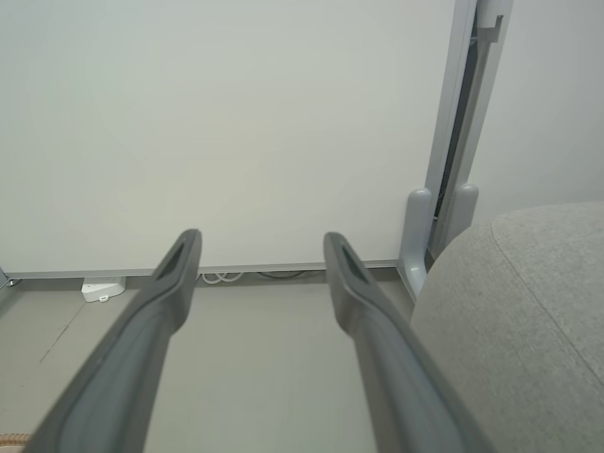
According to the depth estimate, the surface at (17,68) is 42.0 cm from the camera.
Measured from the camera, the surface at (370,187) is 57.5 cm away.
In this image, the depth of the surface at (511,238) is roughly 29.4 cm.
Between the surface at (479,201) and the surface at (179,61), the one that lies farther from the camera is the surface at (479,201).
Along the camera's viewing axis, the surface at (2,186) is 52.7 cm out.
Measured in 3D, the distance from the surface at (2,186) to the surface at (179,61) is 45.3 cm.
